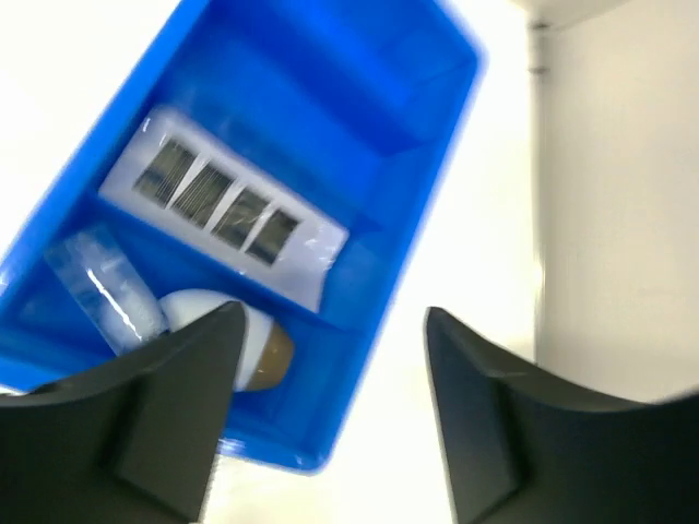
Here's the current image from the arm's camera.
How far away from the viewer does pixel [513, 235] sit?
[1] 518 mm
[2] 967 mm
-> 1
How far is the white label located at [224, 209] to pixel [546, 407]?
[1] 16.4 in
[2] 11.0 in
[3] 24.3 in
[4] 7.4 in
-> 2
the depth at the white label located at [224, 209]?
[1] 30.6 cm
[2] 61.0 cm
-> 1
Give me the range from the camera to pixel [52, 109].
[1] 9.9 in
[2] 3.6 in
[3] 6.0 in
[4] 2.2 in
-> 1
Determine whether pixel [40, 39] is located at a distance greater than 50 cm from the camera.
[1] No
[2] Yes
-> 1
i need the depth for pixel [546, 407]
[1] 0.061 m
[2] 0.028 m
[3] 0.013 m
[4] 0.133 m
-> 1
